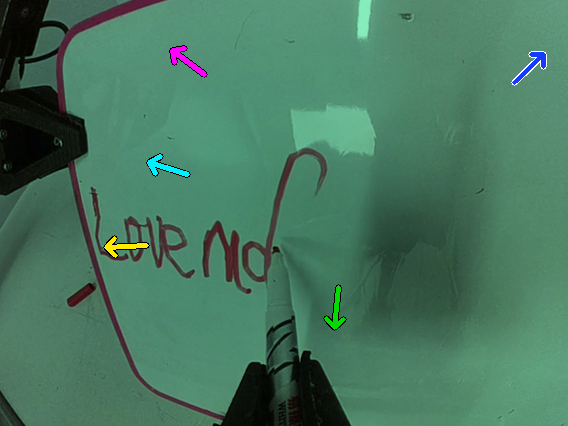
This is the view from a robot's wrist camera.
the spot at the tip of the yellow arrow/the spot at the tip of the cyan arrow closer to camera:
spot at the tip of the cyan arrow
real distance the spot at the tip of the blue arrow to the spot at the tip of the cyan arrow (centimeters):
17.7
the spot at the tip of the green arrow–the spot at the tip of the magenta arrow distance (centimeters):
14.9
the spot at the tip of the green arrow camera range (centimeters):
15.3
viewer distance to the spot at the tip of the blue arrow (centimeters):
8.2
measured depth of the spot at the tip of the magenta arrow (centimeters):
12.7
